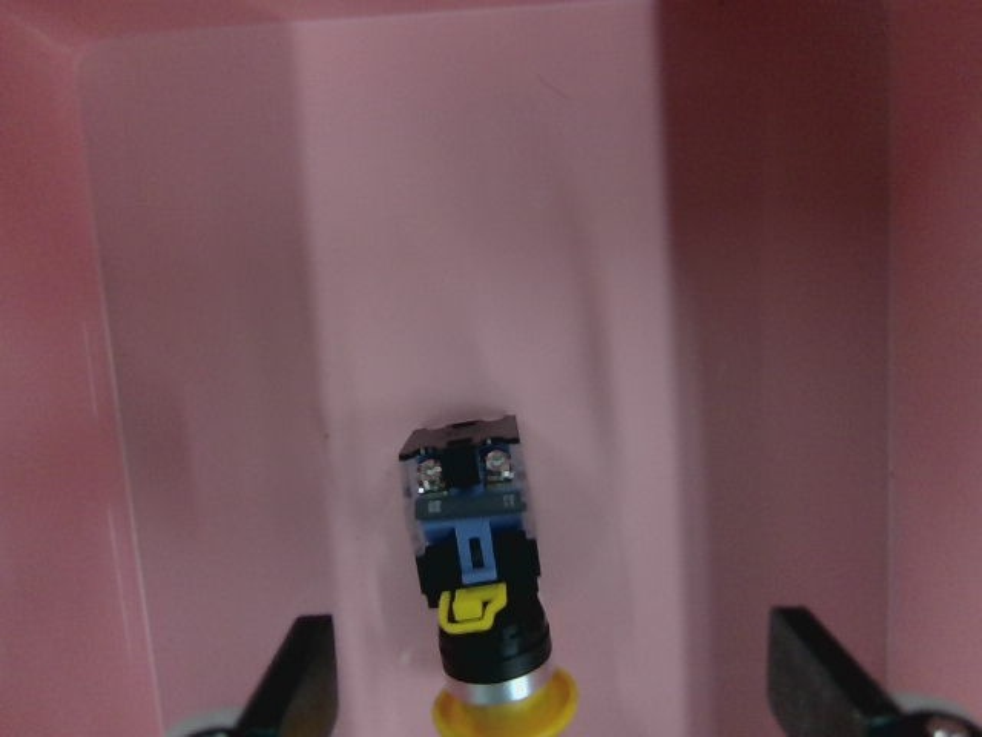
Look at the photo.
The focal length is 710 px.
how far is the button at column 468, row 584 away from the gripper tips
The fingertips are 0.8 inches from the button at column 468, row 584.

